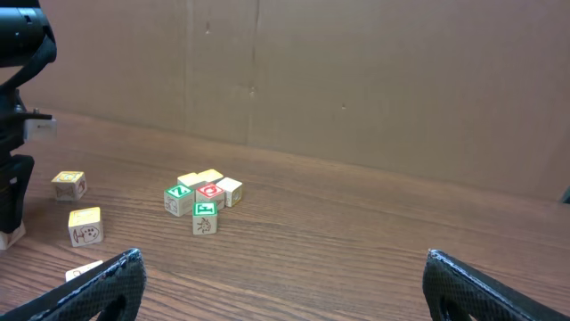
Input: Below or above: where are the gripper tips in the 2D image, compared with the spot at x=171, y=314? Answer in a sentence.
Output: The gripper tips appear above the spot at x=171, y=314 in the 2D image.
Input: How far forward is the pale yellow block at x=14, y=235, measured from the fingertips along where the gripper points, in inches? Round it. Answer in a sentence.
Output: Ignoring sideways offset, the pale yellow block at x=14, y=235 is ahead of the fingertips along the approach axis by 7 in.
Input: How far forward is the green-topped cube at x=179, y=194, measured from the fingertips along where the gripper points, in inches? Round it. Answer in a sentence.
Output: Ignoring sideways offset, the green-topped cube at x=179, y=194 is ahead of the fingertips along the approach axis by 11 in.
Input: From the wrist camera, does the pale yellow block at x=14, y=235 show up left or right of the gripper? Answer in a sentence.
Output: To bring the tool in line with the pale yellow block at x=14, y=235, nudge it left.
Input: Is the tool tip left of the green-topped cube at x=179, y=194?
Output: no
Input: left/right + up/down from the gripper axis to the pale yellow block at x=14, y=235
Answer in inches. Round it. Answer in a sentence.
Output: The alignment correction needed for the pale yellow block at x=14, y=235 in the tool frame is 12 in left and 6 in down.
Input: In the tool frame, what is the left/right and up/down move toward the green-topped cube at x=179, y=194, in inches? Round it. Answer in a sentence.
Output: The alignment correction needed for the green-topped cube at x=179, y=194 in the gripper's frame is 6 in left and 6 in down.
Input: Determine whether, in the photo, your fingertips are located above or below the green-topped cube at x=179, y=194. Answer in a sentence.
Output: In the photo, the fingertips are below the green-topped cube at x=179, y=194.
